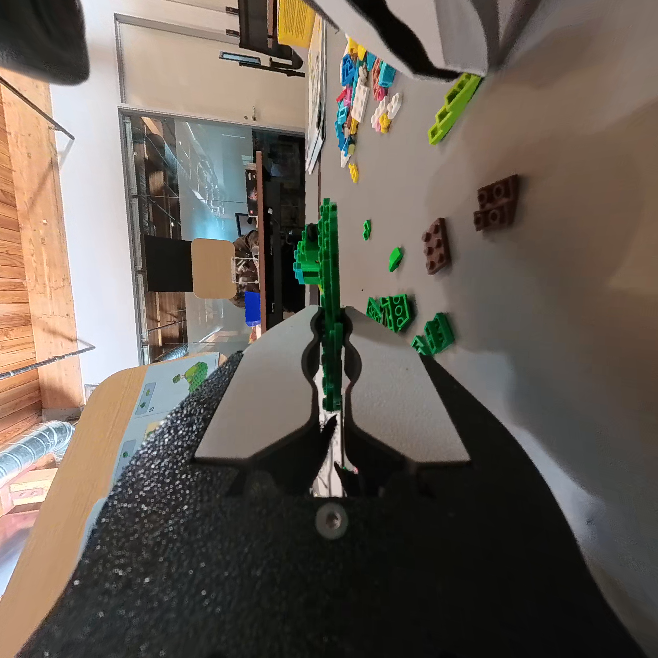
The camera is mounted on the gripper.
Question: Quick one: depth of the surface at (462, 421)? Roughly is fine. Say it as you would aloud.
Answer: seven centimetres

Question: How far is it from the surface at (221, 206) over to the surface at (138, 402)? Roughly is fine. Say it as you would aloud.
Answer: three hundred eighty-one centimetres

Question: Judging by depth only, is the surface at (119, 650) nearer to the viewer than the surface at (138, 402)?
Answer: yes

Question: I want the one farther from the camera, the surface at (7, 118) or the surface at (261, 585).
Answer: the surface at (7, 118)

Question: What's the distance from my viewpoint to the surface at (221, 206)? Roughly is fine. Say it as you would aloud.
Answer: three hundred sixty-four centimetres

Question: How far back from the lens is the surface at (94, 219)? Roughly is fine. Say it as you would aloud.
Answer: three hundred twenty-seven centimetres

